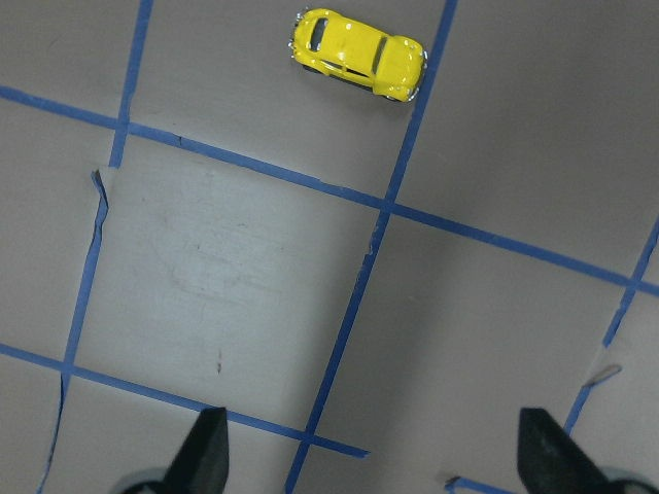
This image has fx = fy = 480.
- Need the farther of the spot at <243, 205> and the spot at <528, 472> from the camera. Use a full sentence.
- Between the spot at <243, 205> and the spot at <528, 472>, the object deeper in the scene is the spot at <243, 205>.
- Estimate the camera's range to the spot at <632, 154>. Use a full sentence.
- The distance from the camera to the spot at <632, 154> is 42.2 centimeters.
- How far away from the viewer does the spot at <24, 273> sit? Use a full sentence.
- The z-distance from the camera to the spot at <24, 273> is 44.1 centimeters.
- distance from camera to the spot at <24, 224>? Use a full sentence.
- Seen from the camera, the spot at <24, 224> lies at a depth of 43.2 centimeters.
